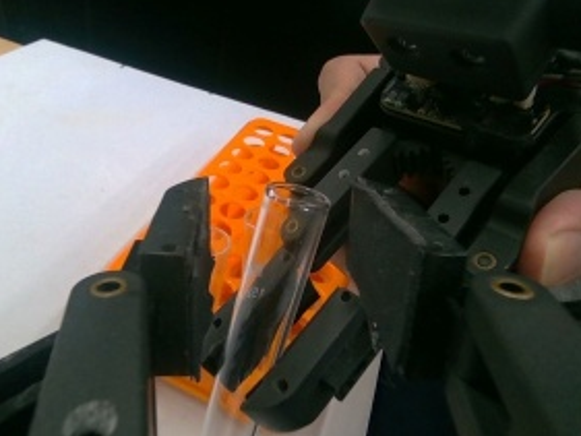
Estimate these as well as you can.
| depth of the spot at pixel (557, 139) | 125 millimetres |
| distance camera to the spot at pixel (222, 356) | 115 millimetres |
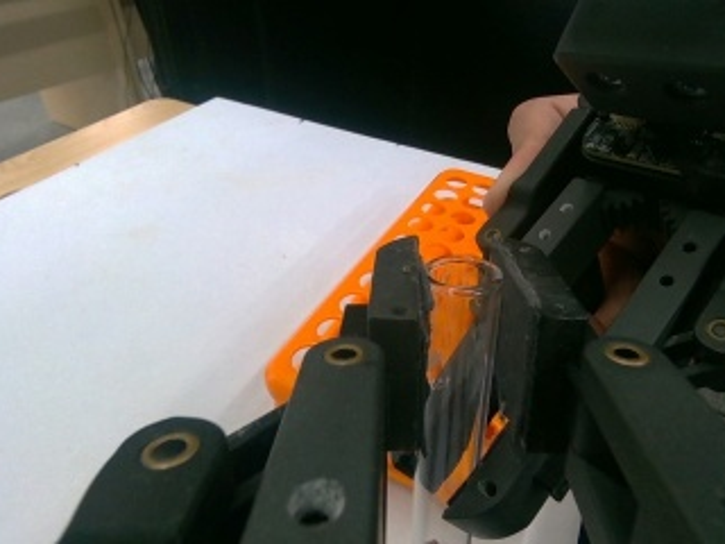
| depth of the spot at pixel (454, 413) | 91 millimetres |
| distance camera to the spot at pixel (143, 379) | 296 millimetres |
